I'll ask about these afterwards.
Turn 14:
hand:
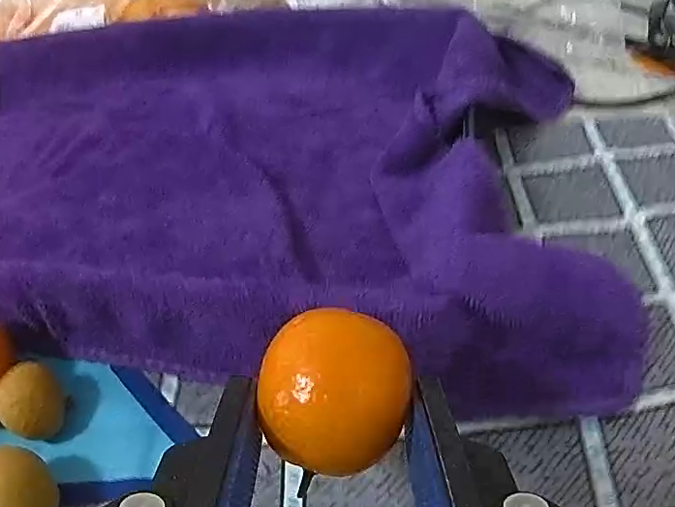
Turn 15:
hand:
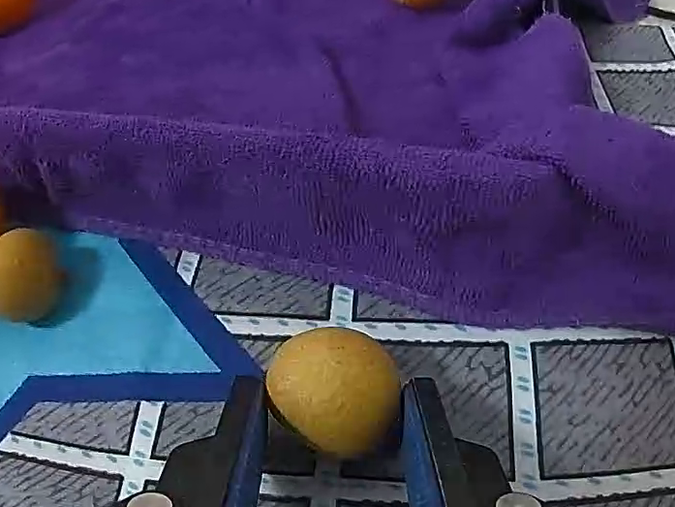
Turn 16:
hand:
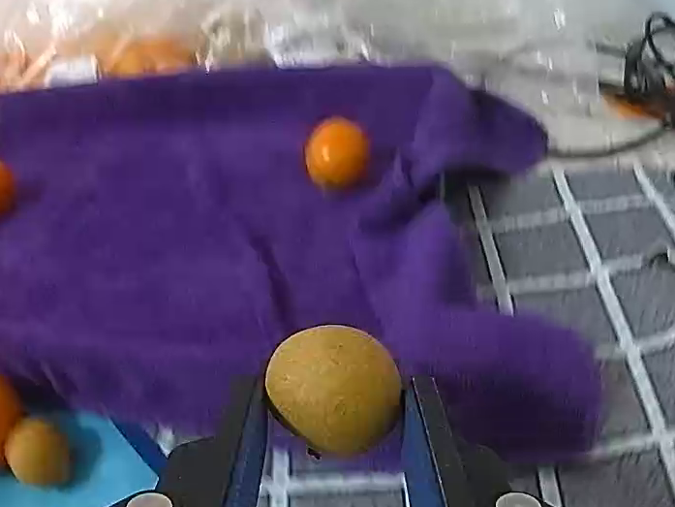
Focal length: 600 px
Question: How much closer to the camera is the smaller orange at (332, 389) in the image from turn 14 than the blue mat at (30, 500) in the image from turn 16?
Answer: 8.1 centimeters.

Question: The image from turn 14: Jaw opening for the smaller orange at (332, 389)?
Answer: ~2.8 centimeters.

